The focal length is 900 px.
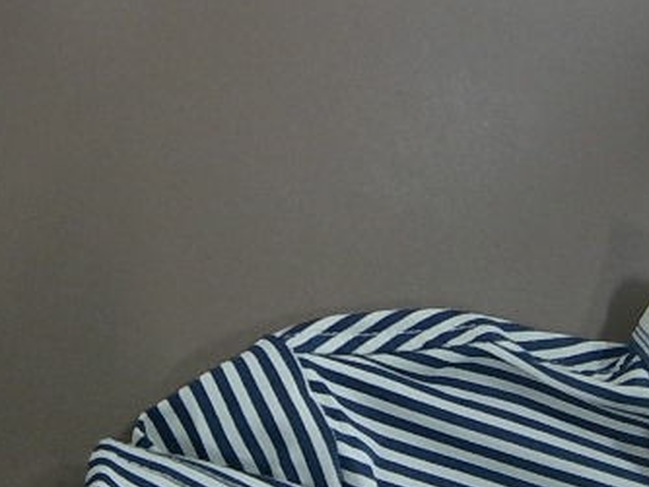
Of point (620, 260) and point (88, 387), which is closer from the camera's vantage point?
point (88, 387)

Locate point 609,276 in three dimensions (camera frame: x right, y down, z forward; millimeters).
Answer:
(95, 11, 309)

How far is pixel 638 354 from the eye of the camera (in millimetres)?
288

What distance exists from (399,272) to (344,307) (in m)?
0.022

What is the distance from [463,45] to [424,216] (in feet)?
0.238

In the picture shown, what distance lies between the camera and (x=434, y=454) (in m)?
0.257

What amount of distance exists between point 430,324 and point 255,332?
5.2cm

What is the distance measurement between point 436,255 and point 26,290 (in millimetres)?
124

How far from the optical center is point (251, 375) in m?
0.236

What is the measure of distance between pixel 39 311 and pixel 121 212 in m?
0.036

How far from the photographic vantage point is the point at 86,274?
0.790ft

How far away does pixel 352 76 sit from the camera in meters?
0.299

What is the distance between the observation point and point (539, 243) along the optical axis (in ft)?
0.993

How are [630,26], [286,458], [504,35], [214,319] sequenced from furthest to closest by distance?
[630,26], [504,35], [214,319], [286,458]

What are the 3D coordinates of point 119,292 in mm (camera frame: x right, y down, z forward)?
(-55, 13, 243)

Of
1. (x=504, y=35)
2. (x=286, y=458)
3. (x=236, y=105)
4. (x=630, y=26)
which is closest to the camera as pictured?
(x=286, y=458)

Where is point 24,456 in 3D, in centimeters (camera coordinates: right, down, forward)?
(-7.3, 5.2, 21.9)

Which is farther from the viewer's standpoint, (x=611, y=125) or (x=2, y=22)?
(x=611, y=125)

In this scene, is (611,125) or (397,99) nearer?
(397,99)

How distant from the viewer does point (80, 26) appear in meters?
0.267

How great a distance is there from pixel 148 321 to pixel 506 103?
0.152 meters

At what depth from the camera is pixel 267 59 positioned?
0.946ft

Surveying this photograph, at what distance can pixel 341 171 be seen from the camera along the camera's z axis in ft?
0.930
